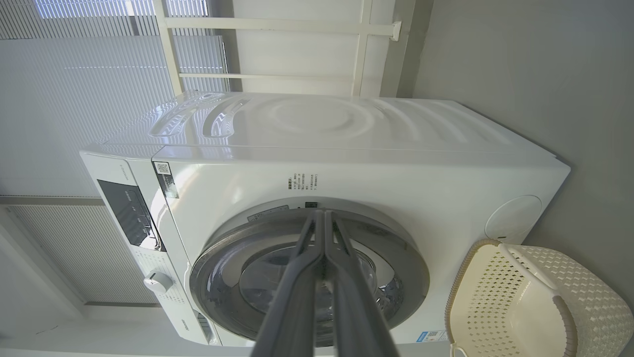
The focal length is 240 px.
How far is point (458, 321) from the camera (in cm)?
50.9
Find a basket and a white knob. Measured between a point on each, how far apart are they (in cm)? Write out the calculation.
Basket: pixel (533, 308), depth ≈ 46.3 cm
White knob: pixel (157, 281), depth ≈ 48.0 cm
Gap across the image ≈ 76.2 cm
Depth gap = 48.0 − 46.3 = 1.7 cm
Distance = √(gap across the image² + depth gap²) = √(76.2² + 1.7²) = 76.2 cm
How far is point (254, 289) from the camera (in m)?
0.50
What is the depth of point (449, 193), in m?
0.38
